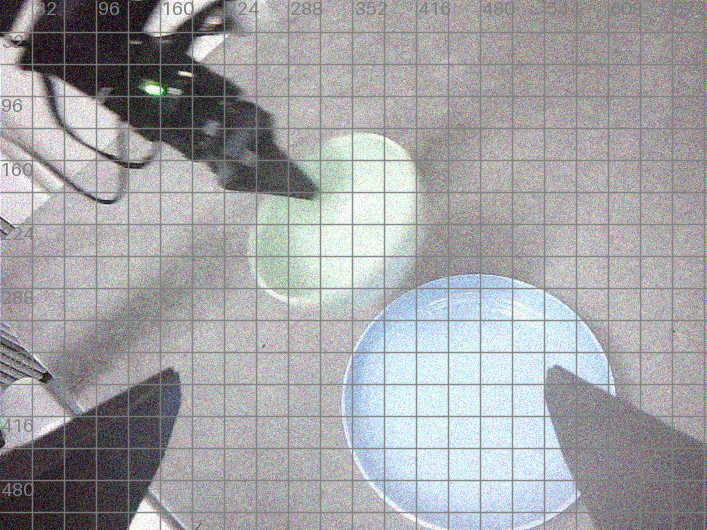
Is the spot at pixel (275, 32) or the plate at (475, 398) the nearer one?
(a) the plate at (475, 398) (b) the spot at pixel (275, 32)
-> a
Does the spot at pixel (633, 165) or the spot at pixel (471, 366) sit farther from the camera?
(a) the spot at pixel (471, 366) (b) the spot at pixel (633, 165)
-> b
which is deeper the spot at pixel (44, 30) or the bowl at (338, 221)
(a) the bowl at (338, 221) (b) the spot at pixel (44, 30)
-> a
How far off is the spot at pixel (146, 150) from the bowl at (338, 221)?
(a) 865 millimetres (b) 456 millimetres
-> b
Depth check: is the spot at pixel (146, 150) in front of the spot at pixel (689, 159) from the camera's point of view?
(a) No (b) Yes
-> a
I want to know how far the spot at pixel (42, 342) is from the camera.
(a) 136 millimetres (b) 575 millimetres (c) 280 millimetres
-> b
